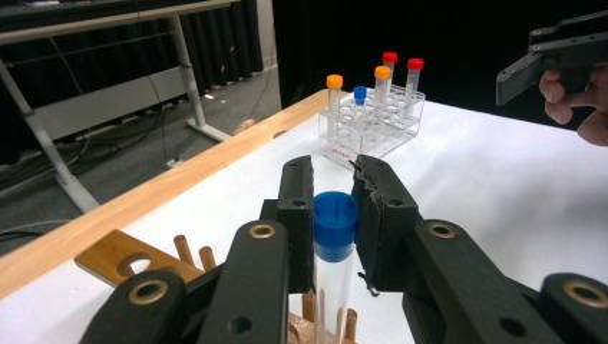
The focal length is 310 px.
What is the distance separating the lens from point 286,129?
1.995ft

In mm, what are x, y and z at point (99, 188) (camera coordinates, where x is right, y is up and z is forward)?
(-995, -77, 1507)

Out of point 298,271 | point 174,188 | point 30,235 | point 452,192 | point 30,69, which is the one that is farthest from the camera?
point 30,69

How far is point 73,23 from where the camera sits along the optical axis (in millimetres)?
873

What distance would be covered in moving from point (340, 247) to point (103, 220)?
0.43 meters

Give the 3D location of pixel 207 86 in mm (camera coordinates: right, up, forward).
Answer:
(-754, 670, 2422)

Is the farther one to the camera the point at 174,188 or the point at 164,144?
the point at 164,144

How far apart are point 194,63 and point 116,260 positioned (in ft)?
7.53

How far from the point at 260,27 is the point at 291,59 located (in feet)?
4.34

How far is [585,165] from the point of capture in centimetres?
43.2

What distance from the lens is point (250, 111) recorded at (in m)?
2.17

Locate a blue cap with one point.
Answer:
[334,222]

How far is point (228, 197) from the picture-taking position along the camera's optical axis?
1.355 ft

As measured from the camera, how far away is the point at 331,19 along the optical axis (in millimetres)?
1394

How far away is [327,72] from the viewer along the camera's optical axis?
1579 millimetres

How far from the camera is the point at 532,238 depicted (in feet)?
1.09

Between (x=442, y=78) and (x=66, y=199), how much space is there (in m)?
1.69

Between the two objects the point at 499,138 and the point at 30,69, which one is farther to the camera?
the point at 30,69
